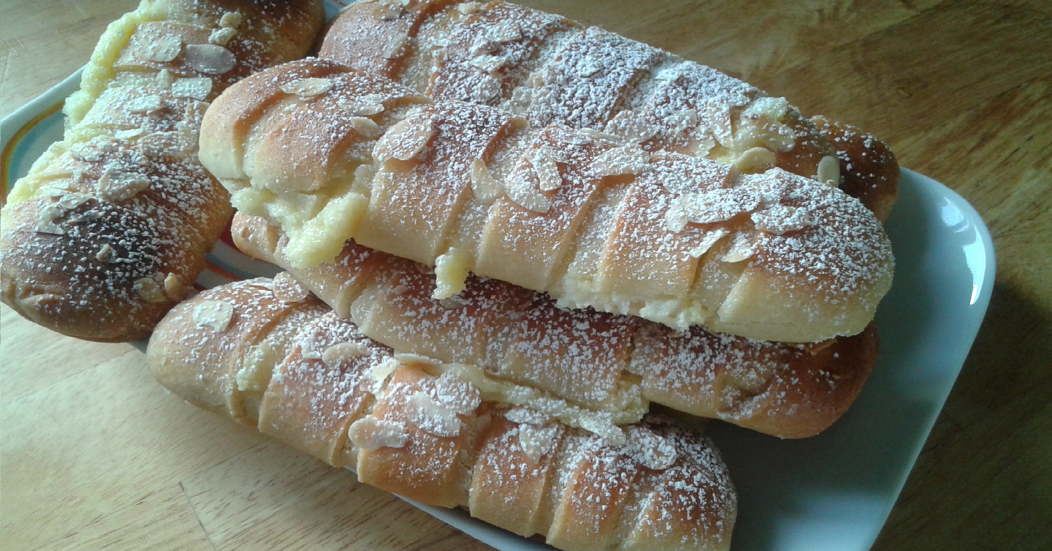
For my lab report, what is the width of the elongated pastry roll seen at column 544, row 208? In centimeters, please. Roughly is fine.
4

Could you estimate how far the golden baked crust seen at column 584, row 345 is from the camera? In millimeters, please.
217

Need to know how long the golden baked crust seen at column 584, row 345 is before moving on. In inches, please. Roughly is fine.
6

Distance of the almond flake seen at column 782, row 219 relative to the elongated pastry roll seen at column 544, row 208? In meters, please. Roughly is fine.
0.05

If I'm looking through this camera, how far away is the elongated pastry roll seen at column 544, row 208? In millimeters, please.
199

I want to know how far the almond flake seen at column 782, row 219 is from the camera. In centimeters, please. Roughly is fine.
19

